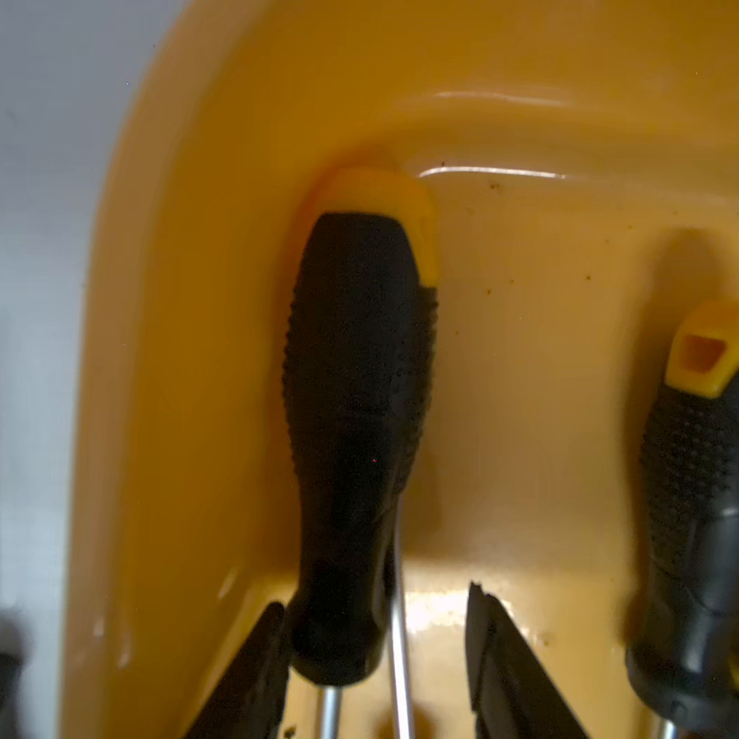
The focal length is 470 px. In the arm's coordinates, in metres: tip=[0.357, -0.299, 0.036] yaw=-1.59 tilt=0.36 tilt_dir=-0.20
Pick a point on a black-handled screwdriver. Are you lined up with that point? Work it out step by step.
Black-handled screwdriver: at (365, 286)
Spot straight below the gripper: (379, 616)
Offset right in the image ≈ -0.003 m
Offset up in the image ≈ 0.062 m
Image right, in the arm's axes = (cos(yaw), sin(yaw)) = (cos(-1.59), sin(-1.59)) = (-0.019, -1.000)
Image up, in the arm's axes = (-sin(yaw), cos(yaw)) = (1.000, -0.019)
Move = offset right × image right + offset up × image up = -0.003 × (-0.019, -1.000) + 0.062 × (1.000, -0.019) = (0.062, 0.002) m
New position = tip + move = (0.357, -0.299) + (0.062, 0.002) = (0.419, -0.297) m
Distance to move = √(0.062² + 0.002²) = 0.062 m
Lined up (within 0.02 m)? 0.062 ≥ 0.02, so no
